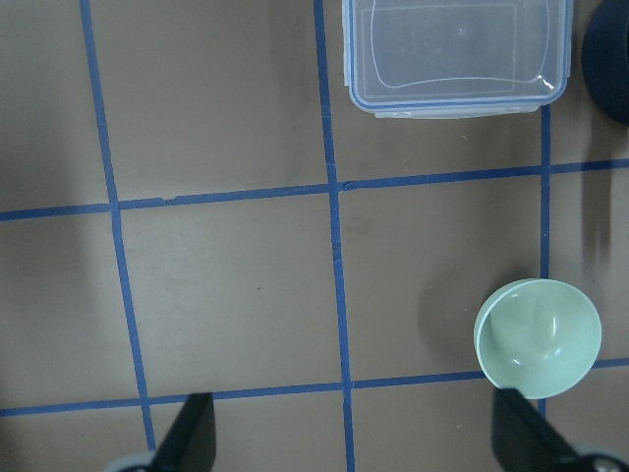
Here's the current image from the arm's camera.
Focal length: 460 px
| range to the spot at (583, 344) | 49.6 centimeters |
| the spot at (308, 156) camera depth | 50.5 centimeters |
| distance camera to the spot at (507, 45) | 41.8 centimeters |
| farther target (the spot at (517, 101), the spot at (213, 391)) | the spot at (213, 391) |
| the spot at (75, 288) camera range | 52.9 centimeters |
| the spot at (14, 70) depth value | 48.5 centimeters |
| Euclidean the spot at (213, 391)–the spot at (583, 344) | 42.5 centimeters |
